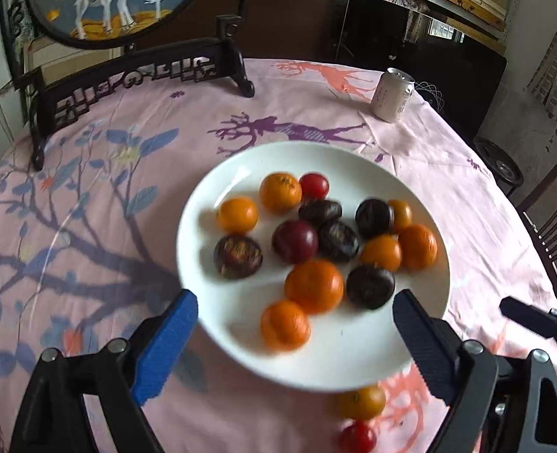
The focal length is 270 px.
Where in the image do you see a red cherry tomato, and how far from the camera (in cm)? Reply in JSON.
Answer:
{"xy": [358, 438], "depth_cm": 14.2}

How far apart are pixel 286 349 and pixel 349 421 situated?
0.09 metres

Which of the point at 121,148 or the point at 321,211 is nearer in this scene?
the point at 321,211

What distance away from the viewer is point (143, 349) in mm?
73

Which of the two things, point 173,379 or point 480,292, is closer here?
point 173,379

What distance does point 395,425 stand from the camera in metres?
0.16

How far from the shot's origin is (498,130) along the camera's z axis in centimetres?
108.3

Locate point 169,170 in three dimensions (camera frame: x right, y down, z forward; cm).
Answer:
(-12.7, -6.4, 29.0)

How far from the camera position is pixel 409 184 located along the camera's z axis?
32.8 cm

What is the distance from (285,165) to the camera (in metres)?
0.29

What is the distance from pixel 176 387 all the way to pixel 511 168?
1591mm

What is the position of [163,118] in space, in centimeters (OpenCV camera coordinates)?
(-17.5, -16.0, 35.3)

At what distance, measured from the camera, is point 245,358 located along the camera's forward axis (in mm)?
162

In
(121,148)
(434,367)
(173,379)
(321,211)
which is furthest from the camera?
(121,148)

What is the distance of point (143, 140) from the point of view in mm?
316

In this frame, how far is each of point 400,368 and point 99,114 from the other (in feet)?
1.70

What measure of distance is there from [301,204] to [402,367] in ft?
0.59

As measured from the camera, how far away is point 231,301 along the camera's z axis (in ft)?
0.69
